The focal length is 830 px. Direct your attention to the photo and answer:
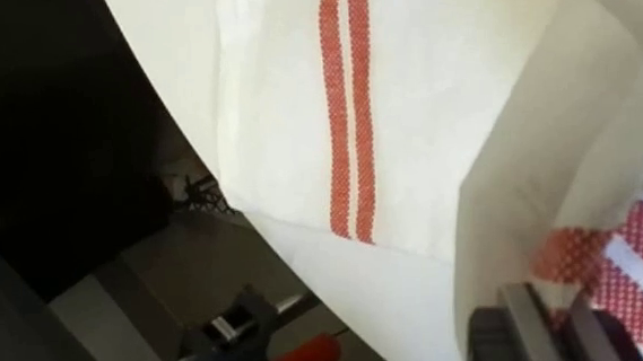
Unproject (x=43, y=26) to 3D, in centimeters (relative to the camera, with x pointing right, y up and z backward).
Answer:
(-52.0, 28.7, -163.5)

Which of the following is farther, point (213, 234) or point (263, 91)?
point (213, 234)

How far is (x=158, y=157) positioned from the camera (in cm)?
182.4

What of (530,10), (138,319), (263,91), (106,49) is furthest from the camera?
(138,319)

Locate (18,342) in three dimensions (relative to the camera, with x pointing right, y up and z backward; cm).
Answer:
(-15.5, -8.4, -43.3)

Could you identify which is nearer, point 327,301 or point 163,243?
point 327,301

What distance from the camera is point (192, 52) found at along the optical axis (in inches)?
17.24

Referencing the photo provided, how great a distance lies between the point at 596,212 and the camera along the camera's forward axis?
163 mm

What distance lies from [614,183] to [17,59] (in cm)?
150.3

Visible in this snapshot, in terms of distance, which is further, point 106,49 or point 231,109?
point 106,49

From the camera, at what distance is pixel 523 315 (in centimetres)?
15.0

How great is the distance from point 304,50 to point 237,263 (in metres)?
1.43

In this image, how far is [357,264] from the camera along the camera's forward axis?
1.286ft

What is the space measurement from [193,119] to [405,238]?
15.0 cm

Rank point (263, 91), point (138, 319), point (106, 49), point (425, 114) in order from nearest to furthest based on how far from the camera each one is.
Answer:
point (425, 114), point (263, 91), point (106, 49), point (138, 319)

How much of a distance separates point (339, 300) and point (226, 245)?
1400 mm

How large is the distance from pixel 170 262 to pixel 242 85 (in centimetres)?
158.8

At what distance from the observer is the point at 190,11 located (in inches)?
16.83

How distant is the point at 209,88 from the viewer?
43.6 centimetres

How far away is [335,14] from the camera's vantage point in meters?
0.36

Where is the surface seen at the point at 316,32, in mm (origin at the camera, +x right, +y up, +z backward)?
(-1, 64, -367)

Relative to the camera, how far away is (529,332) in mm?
143

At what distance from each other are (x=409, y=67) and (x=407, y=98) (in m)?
0.01
